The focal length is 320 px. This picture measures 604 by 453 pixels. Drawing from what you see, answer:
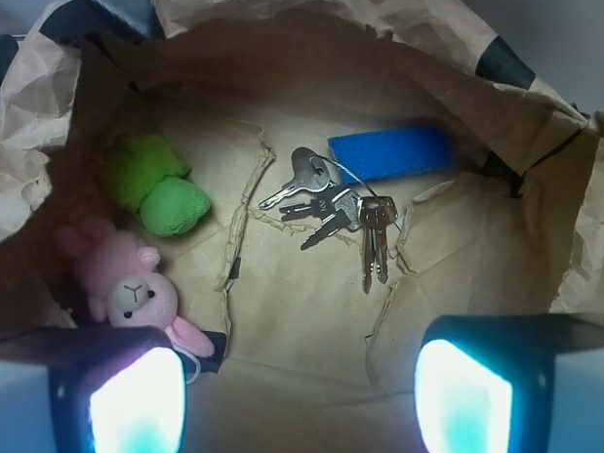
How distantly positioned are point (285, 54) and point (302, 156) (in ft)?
0.199

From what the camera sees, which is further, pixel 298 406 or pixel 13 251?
pixel 298 406

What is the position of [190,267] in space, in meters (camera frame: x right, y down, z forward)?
(-0.069, 0.025, 0.196)

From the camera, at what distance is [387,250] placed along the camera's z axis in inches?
8.27

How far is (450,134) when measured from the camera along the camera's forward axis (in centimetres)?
20.5

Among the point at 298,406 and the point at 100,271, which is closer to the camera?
the point at 100,271

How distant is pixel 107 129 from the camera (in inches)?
7.26

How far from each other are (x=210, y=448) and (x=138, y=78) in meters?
0.226

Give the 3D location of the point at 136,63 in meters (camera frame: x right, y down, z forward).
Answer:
(-0.087, -0.086, 0.163)

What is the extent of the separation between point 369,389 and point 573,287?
133mm

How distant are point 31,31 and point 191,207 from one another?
0.104 m

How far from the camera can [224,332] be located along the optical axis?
0.631 ft

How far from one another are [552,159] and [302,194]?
131mm

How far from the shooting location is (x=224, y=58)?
18.2 centimetres

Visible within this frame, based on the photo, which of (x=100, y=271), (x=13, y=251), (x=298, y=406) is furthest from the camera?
(x=298, y=406)

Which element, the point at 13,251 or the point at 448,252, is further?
the point at 448,252

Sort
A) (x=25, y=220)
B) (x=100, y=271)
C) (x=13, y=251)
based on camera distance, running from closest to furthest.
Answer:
1. (x=25, y=220)
2. (x=13, y=251)
3. (x=100, y=271)

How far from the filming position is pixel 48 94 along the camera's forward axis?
0.098 meters

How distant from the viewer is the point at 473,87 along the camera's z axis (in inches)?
5.57

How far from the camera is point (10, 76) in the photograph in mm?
94

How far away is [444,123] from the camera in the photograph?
203mm

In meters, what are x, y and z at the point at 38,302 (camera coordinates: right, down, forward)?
(-0.115, 0.033, 0.129)

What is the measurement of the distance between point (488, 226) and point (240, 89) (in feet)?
0.601
